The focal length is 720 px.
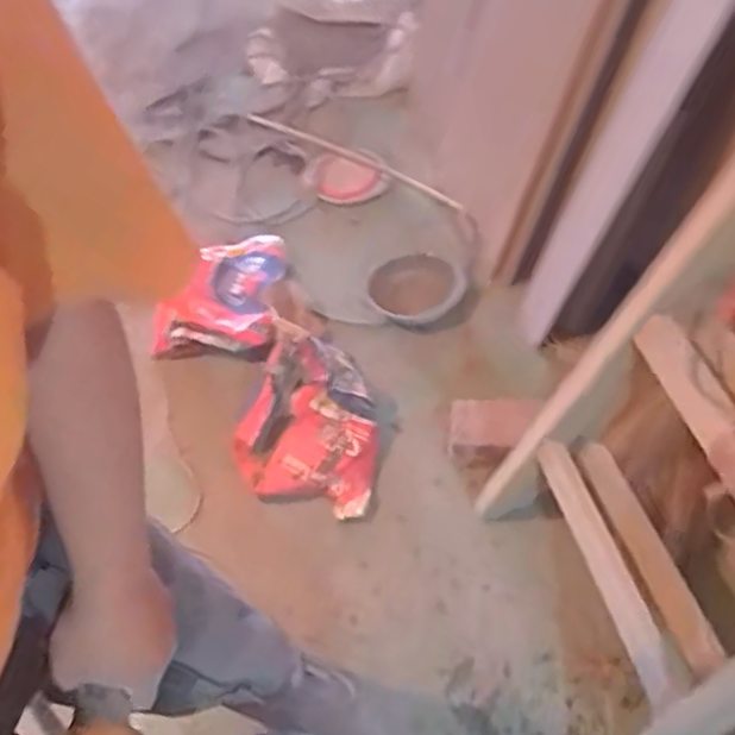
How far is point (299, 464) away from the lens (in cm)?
142.1

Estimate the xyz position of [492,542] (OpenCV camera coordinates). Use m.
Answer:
(0.237, 0.331, 1.361)

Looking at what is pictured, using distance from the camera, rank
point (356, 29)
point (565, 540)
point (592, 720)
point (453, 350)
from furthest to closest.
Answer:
point (356, 29) > point (453, 350) > point (565, 540) > point (592, 720)

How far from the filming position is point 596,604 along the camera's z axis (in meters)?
1.28

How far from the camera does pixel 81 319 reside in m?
0.44

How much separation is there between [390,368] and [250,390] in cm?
30.9

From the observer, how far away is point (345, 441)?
1.43 metres

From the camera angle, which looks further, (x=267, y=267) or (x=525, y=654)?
(x=267, y=267)

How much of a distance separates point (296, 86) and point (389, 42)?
294 mm

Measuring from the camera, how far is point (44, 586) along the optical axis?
0.58 meters

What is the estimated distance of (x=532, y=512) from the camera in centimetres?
137.7

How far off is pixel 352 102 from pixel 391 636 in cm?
141.9

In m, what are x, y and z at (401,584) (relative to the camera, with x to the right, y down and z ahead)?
(0.064, 0.408, 1.357)

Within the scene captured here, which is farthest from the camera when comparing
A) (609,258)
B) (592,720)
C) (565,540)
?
(609,258)

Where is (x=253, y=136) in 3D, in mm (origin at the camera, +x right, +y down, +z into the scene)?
(-323, -658, 2055)

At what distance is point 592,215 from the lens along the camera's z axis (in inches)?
73.20

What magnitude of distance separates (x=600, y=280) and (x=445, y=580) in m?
1.06

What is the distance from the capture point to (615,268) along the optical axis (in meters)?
1.96

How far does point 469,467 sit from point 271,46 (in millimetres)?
1533

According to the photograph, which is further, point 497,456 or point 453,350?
point 453,350

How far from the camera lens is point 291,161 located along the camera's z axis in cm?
198.3

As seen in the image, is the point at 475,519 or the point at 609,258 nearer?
the point at 475,519

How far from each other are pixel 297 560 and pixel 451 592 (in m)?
0.30
